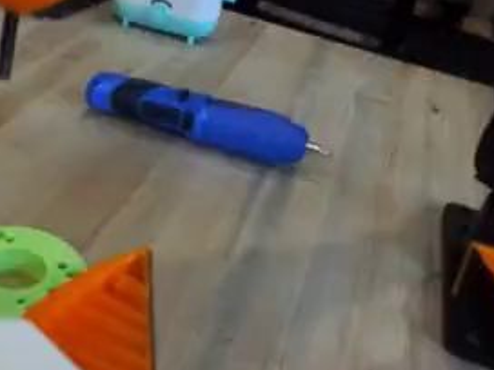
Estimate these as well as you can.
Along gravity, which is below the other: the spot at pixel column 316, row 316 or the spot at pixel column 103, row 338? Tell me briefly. The spot at pixel column 316, row 316 is lower.
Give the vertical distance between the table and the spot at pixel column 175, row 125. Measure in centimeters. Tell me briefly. Its height is 1.8 centimetres.
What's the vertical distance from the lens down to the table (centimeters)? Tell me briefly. The camera is at 27.9 centimetres.
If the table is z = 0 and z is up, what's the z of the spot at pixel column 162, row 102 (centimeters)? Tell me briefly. It's 3.2 centimetres up.
